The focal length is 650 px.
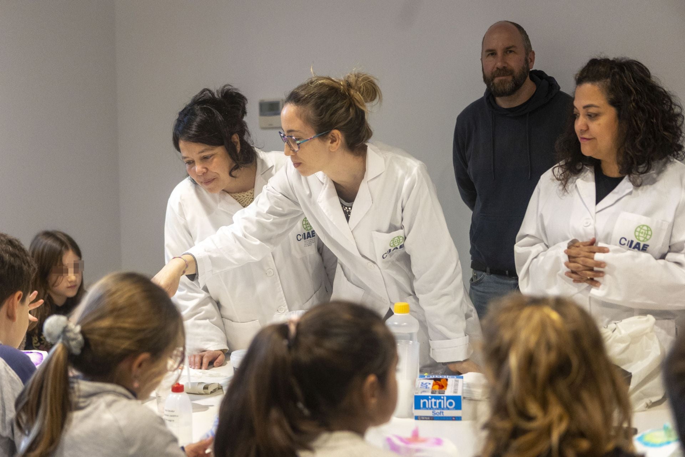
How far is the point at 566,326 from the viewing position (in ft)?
3.26

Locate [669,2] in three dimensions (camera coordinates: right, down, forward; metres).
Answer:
(1.29, -0.89, 2.57)

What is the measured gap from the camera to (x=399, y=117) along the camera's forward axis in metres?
3.08

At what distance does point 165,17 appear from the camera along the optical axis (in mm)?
3494

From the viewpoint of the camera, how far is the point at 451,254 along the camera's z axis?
2.08 m

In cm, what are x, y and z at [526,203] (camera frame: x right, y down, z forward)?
(73, -10, 259)

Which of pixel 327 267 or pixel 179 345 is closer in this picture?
pixel 179 345

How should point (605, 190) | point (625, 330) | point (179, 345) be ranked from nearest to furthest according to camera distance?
1. point (179, 345)
2. point (625, 330)
3. point (605, 190)

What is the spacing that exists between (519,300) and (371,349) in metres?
0.26

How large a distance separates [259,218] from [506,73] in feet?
3.74

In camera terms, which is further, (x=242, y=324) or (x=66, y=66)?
(x=66, y=66)

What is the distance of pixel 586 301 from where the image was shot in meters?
1.97

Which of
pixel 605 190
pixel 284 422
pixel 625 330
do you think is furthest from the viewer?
pixel 605 190

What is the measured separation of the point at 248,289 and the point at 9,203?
4.73 ft

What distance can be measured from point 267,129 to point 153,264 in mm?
1052

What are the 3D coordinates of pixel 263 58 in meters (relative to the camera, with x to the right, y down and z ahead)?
(-0.40, -0.86, 3.31)

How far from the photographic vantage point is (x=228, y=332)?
2414 mm

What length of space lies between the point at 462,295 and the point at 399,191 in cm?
40

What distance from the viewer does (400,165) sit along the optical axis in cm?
219

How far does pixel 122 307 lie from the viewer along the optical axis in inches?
48.8

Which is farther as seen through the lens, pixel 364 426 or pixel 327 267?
pixel 327 267

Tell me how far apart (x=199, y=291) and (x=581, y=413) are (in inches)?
66.4

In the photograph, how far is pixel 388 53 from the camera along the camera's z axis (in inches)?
120
